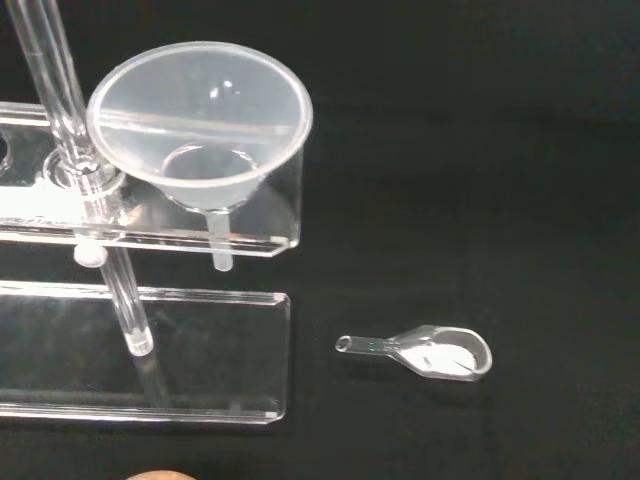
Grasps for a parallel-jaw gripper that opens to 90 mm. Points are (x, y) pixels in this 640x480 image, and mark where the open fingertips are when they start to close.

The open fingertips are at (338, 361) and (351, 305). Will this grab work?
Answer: No

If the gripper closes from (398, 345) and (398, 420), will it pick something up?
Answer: No

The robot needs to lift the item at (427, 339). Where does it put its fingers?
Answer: [[428, 380], [434, 323]]

